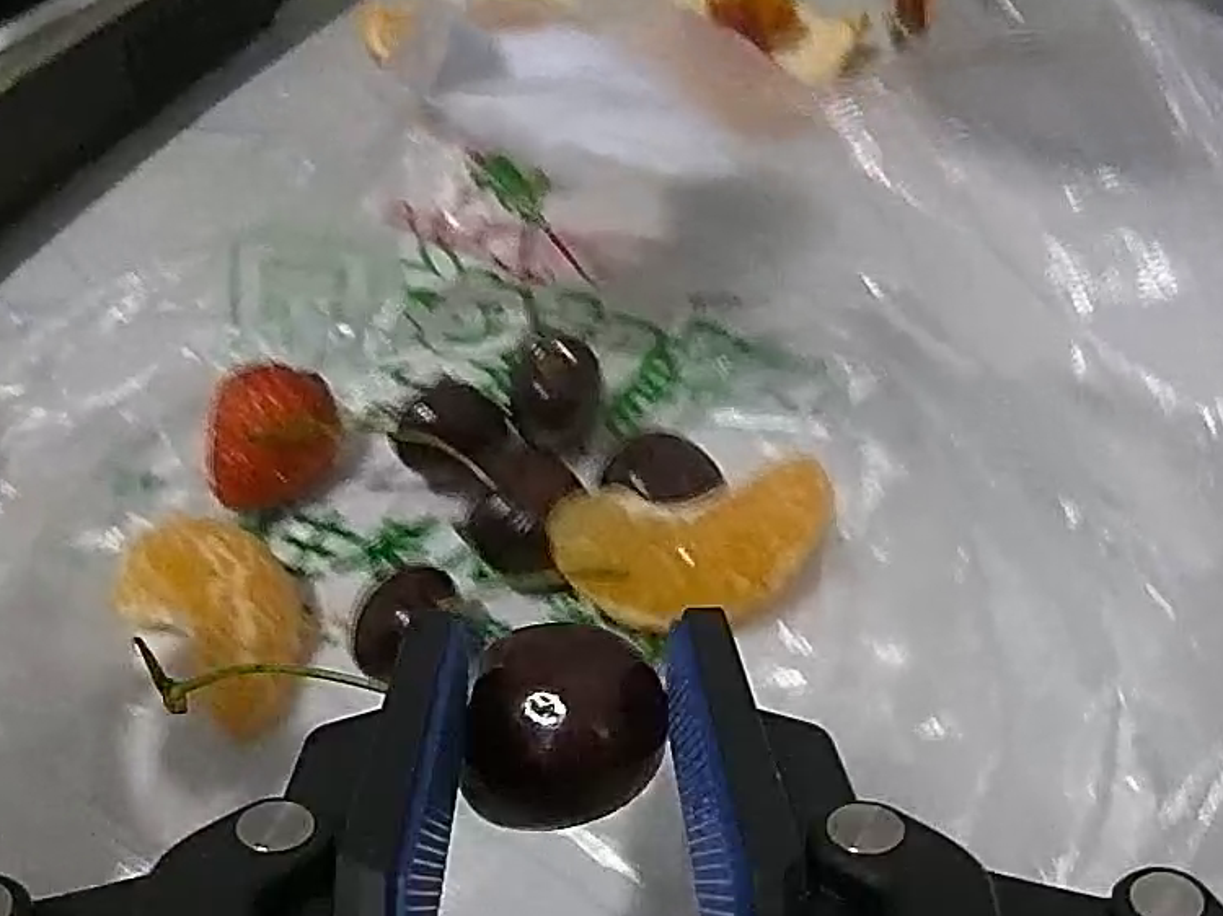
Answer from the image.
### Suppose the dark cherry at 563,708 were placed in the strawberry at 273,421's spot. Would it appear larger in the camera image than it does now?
no

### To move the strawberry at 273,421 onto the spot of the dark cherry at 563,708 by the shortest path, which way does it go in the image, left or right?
right

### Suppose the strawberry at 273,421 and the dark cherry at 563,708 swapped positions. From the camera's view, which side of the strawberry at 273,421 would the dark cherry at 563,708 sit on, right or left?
left

